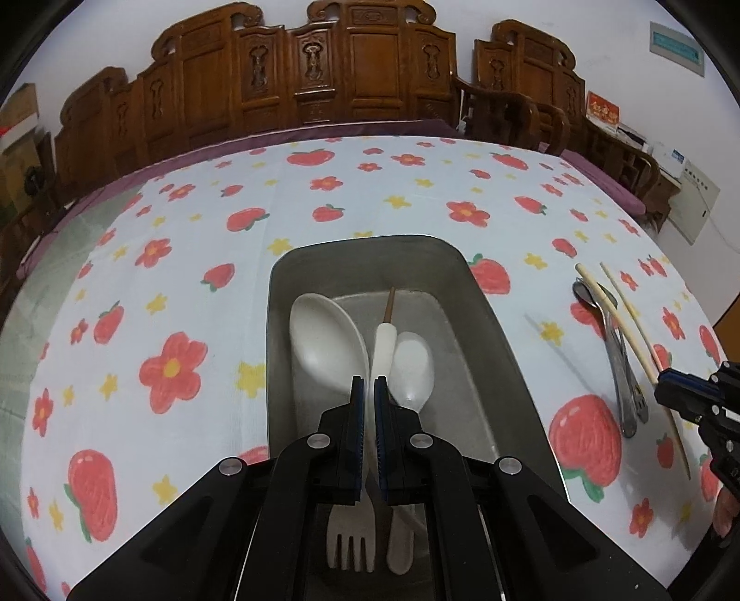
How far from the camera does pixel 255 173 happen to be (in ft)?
1.253

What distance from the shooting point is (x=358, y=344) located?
0.454 feet

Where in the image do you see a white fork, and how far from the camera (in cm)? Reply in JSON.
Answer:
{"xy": [349, 541], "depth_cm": 11.4}

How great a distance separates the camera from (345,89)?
0.859 m

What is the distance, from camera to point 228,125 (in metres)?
0.862

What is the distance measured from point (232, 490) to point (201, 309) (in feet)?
0.649

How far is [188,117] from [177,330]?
118.5cm

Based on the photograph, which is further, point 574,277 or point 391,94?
point 391,94

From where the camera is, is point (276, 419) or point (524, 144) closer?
point (276, 419)

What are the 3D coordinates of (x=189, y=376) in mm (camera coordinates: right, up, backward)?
(-132, -45, -175)

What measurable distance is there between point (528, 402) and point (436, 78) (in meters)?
1.276

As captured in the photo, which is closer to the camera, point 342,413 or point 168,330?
point 342,413

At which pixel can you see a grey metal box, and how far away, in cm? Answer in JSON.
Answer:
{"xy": [481, 324], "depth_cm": 16.0}

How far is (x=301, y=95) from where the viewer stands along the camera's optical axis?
2.786ft

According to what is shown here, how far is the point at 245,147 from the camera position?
789 mm

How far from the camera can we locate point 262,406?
16.6 cm

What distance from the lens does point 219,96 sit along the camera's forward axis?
2.540 ft

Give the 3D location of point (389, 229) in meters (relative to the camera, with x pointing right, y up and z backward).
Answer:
(0.020, 0.086, -0.280)

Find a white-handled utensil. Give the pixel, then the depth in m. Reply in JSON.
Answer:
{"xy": [382, 346], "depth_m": 0.155}

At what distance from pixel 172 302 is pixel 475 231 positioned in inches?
12.42
